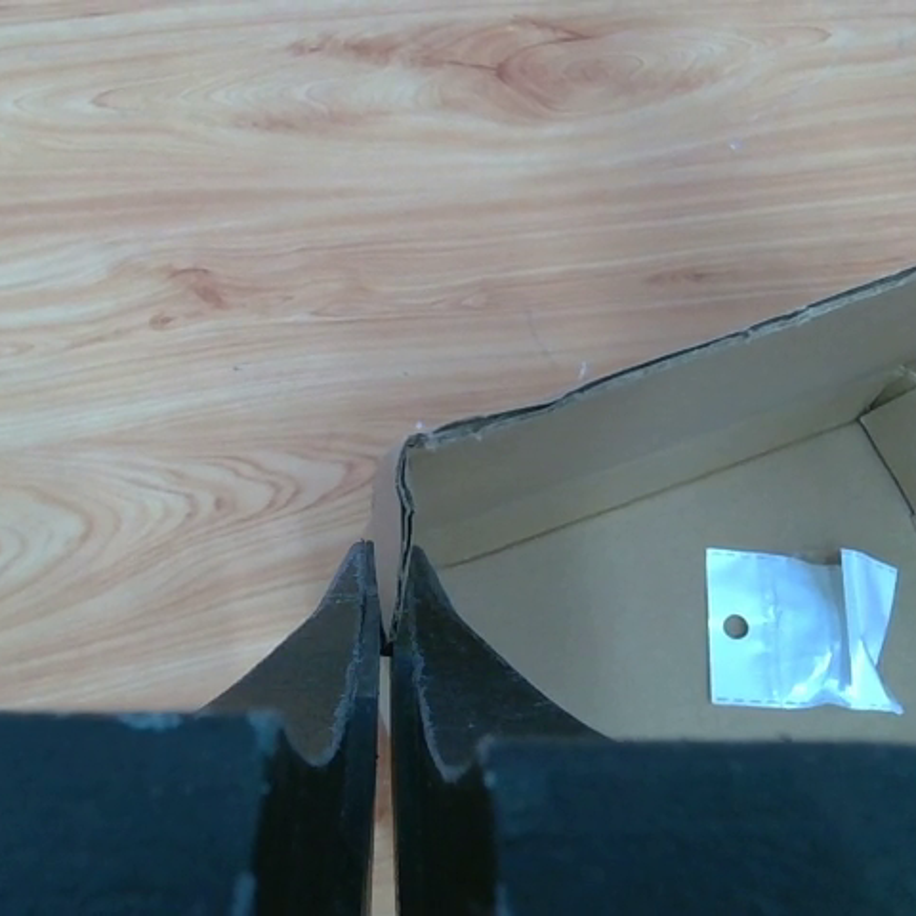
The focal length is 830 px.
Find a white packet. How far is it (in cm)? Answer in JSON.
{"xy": [798, 615], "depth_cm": 26.8}
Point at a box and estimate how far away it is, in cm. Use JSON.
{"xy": [775, 443], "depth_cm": 28.1}
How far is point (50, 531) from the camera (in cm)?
27.6
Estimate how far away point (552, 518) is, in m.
0.263
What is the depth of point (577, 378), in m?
0.304
